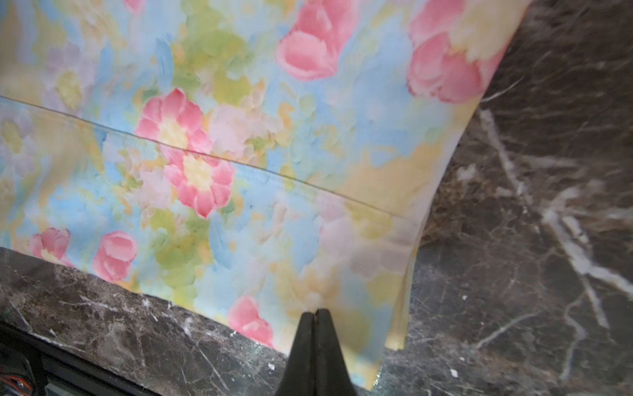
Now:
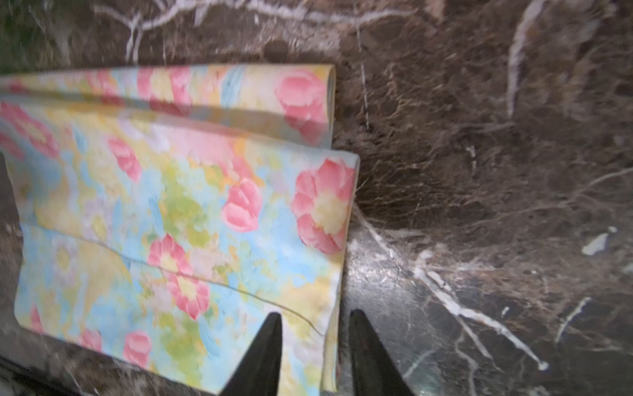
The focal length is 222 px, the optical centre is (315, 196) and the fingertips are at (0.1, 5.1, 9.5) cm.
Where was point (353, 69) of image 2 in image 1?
out of view
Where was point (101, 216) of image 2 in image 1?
[75, 73]
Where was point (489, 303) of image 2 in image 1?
[631, 263]
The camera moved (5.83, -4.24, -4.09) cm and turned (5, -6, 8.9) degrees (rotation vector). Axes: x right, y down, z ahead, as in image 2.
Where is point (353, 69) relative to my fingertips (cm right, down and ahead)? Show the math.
In image 1: out of view, so can't triangulate
Estimated depth ≈ 12.0 cm
Right of the camera ≈ 2.1 cm
Down from the camera ≈ -6.4 cm
Offset = (right, down, depth) - fingertips = (2.1, -6.4, 12.0) - (0.1, 5.1, 9.5) = (2.0, -11.5, 2.5) cm
Between the fingers? no
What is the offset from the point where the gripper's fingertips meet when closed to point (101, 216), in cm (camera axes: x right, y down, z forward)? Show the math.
In image 1: (75, 73)
Lens distortion: small, but non-square pixels can throw off triangulation
Estimated depth ≈ 19.6 cm
Right of the camera ≈ -19.0 cm
Down from the camera ≈ 1.6 cm
Offset = (right, down, depth) - fingertips = (-19.0, 1.6, 19.6) - (0.1, 5.1, 9.5) = (-19.1, -3.5, 10.1) cm
Between the fingers? no
